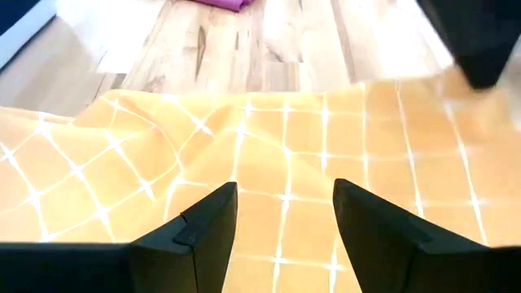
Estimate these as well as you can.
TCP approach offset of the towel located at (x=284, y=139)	4.2 inches
